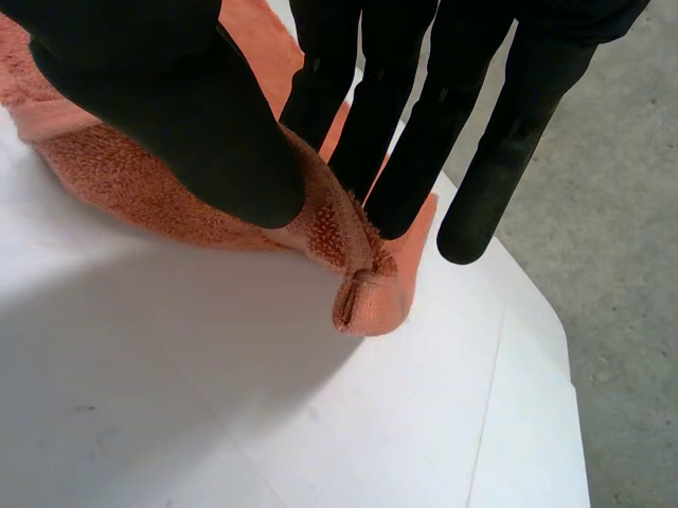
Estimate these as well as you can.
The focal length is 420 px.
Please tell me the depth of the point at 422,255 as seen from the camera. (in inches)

14.9

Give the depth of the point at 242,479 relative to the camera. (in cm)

15.2

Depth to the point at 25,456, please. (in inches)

4.5

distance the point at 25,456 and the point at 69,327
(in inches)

1.6

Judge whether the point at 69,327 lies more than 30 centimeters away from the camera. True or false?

false

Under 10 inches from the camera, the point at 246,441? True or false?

true

